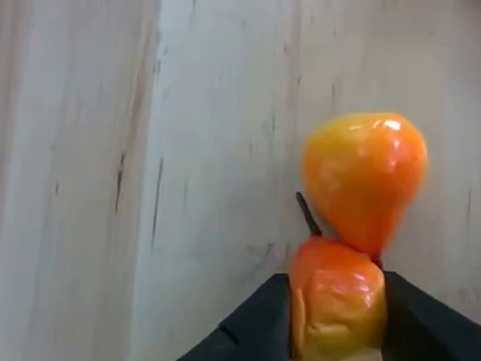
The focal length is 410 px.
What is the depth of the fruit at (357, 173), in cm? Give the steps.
Real span ≈ 3.0 cm
Endpoints: (329, 222), (393, 113)
Span in pixels = √((393 - 329)² + (222 - 113)²) = 126 px
Depth = focal length · real span / span in pixels = 410 · 3.0 / 126 = 9.8 cm
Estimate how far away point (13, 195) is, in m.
0.126
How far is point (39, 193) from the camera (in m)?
0.126
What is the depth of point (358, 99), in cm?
12.5
